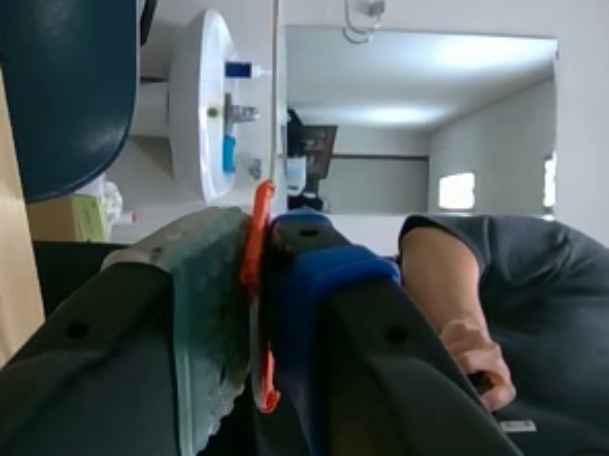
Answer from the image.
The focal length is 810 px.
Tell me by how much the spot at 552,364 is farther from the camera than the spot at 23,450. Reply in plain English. The spot at 552,364 is farther by 105.1 cm.
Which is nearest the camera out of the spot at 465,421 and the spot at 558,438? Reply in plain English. The spot at 465,421 sits closer.
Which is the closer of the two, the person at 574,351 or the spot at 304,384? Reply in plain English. The spot at 304,384 is closer.
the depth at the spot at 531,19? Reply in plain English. It's roughly 277.7 cm from the lens.
